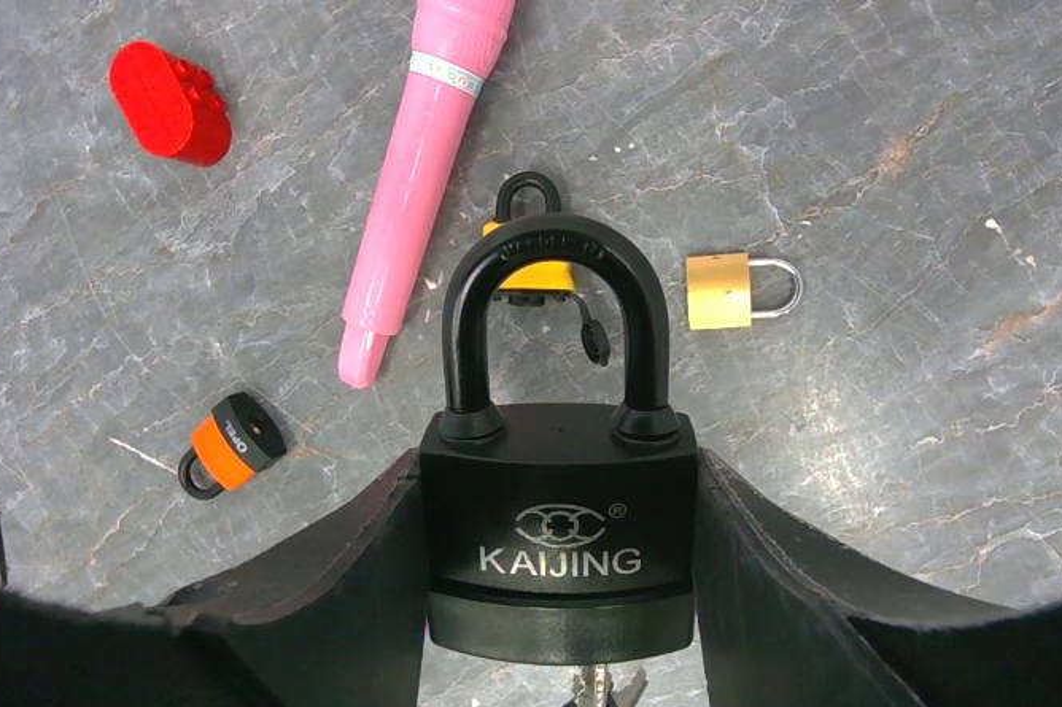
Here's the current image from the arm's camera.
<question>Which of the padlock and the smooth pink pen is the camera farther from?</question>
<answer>The smooth pink pen.</answer>
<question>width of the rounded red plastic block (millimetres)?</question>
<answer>52 millimeters.</answer>
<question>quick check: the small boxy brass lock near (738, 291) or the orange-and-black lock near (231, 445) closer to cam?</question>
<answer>The small boxy brass lock.</answer>
